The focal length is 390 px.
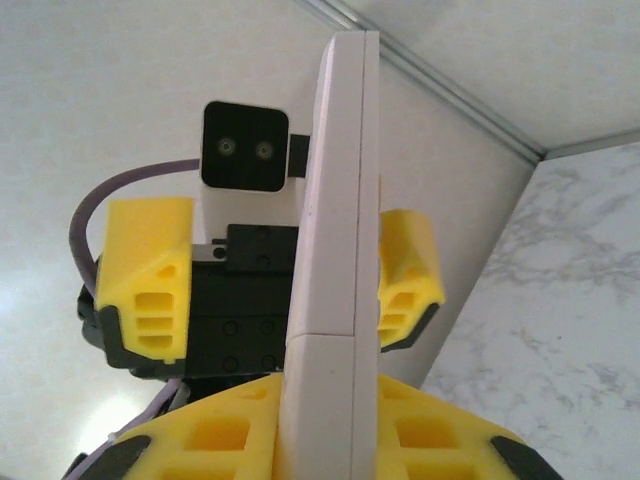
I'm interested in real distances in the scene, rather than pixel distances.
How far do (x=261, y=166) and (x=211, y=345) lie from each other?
0.087m

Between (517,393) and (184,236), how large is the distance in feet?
1.869

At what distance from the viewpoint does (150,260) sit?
3.93 inches

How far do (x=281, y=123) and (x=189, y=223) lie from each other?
109 mm

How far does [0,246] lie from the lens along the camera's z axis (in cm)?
62.9

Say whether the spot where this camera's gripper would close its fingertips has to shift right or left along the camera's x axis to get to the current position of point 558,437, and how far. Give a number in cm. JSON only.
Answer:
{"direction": "right", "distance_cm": 27.6}

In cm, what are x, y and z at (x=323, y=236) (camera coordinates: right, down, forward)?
(0.1, -0.1, 8.1)

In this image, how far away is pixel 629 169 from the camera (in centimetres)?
55.7

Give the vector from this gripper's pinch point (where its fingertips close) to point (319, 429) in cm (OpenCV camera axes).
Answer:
(-0.1, -0.6, -3.0)

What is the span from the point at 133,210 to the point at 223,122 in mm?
91

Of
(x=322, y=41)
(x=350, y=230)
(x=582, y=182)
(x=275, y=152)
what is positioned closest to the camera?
(x=350, y=230)

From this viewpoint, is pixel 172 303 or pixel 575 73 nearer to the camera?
pixel 172 303

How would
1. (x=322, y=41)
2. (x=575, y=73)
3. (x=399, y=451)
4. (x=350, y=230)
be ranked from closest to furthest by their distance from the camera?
(x=399, y=451) < (x=350, y=230) < (x=575, y=73) < (x=322, y=41)

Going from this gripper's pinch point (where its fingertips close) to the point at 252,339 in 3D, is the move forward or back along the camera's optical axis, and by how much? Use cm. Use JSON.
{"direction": "forward", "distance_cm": 7.5}

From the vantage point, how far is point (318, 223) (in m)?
0.083

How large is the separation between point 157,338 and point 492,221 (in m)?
0.795

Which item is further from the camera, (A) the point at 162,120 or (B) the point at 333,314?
(A) the point at 162,120

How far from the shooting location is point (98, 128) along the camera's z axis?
646mm

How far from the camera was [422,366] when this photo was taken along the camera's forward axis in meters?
0.774

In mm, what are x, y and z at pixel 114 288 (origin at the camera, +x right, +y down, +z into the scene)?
(-54, 12, 104)

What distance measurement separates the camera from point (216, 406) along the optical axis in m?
0.073

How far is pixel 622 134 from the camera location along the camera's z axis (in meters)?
0.613

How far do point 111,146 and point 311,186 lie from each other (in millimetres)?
675

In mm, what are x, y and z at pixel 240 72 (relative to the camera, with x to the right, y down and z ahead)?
(-140, -301, 691)

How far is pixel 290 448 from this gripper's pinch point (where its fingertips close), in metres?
0.031

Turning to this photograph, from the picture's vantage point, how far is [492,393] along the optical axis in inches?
22.54
